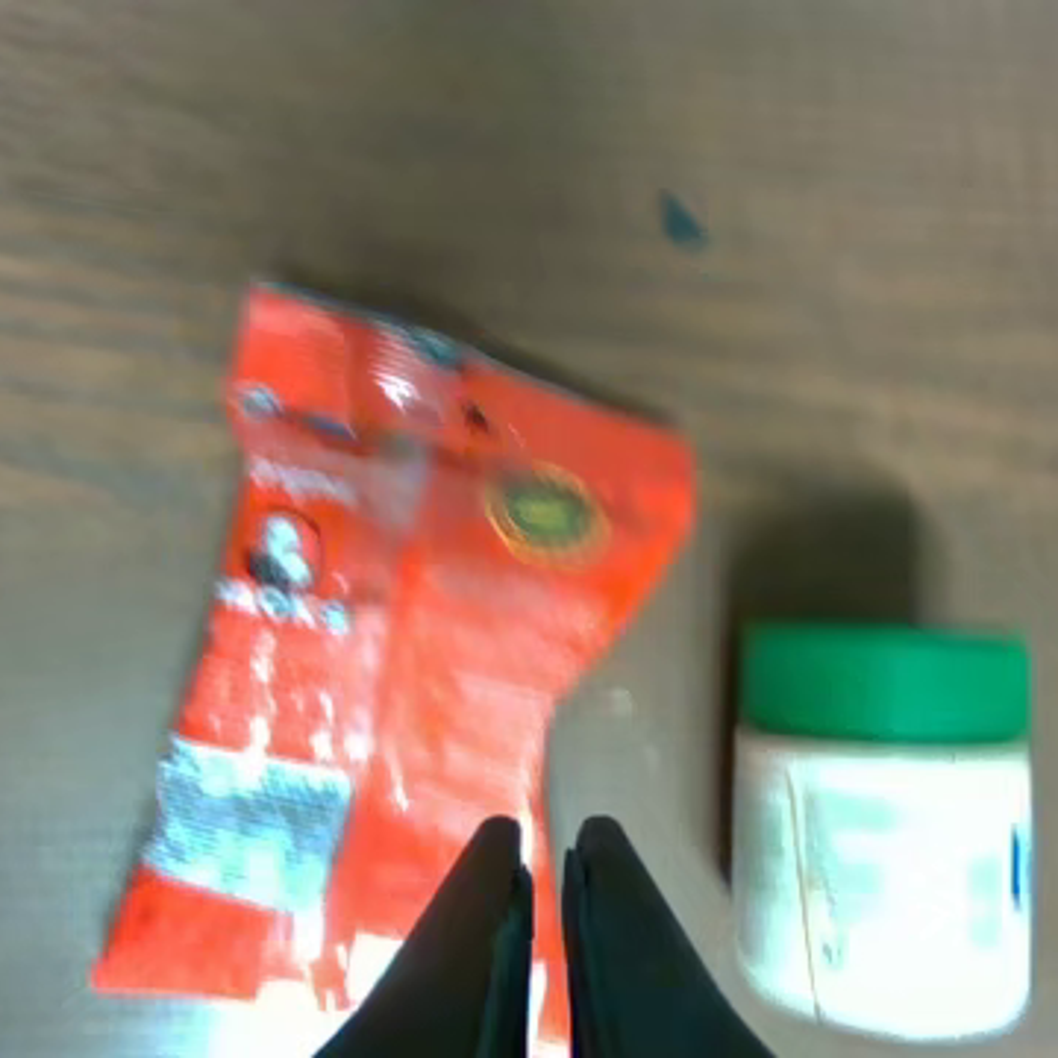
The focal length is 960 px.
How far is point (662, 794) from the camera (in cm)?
25.4
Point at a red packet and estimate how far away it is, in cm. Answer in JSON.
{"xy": [468, 504], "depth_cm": 23.3}
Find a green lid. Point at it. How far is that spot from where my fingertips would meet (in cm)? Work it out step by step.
Where the fingertips would meet: pixel (529, 868), depth ≈ 9.5 cm
Green lid: pixel (847, 686), depth ≈ 20.4 cm
Forward = object depth - fingertip depth = 20.4 - 9.5 = 10.9 cm
Right of the fingertips ≈ 6.7 cm
Down from the fingertips ≈ 0.0 cm
Total distance = sqrt(forward^2 + right^2 + down^2) = sqrt(10.9^2 + 6.7^2 + 0.0^2) = 12.8 cm
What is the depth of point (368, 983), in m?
0.232
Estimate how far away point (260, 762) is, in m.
0.230
